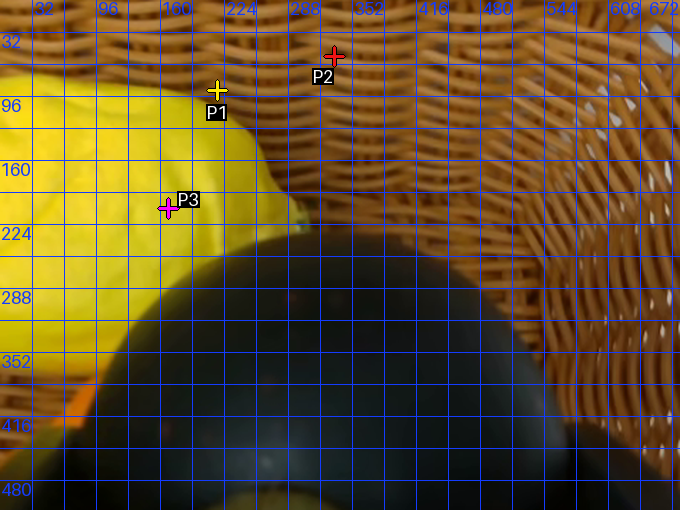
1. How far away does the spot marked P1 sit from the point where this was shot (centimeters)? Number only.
19.6
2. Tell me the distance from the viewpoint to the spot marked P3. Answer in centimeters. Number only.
15.7
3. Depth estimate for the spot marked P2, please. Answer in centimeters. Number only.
19.1
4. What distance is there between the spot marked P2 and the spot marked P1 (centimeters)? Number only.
2.8
